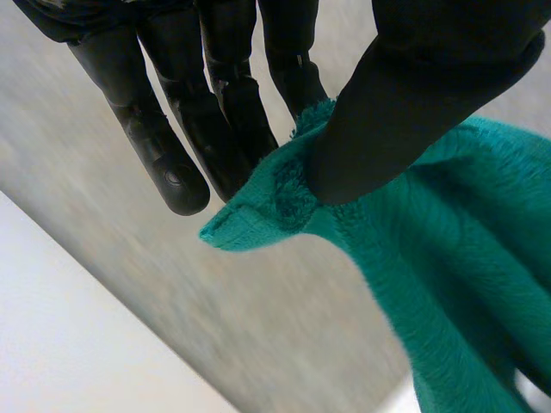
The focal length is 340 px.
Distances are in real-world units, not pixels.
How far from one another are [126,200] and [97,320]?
0.228 meters

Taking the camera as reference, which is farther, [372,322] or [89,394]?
[372,322]

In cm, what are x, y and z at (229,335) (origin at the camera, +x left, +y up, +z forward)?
(9.0, -24.3, 65.0)

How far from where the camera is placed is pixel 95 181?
67.2 centimetres

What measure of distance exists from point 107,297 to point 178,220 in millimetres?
197

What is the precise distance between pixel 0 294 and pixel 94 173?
274mm

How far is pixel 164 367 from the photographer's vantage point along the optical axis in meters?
0.590

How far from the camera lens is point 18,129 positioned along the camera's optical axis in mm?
682

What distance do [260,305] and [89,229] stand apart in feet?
1.223

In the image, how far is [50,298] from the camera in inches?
21.19

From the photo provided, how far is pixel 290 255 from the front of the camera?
0.650 meters

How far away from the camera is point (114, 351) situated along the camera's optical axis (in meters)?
0.539

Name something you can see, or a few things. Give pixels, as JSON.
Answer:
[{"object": "towel", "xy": [412, 259]}]

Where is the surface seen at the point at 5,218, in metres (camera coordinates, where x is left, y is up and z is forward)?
(0.505, -0.018, 0.625)

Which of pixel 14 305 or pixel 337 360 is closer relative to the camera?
pixel 14 305

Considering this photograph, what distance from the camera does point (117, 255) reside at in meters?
0.665

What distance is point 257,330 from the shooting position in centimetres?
64.8

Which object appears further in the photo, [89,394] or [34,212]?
[34,212]
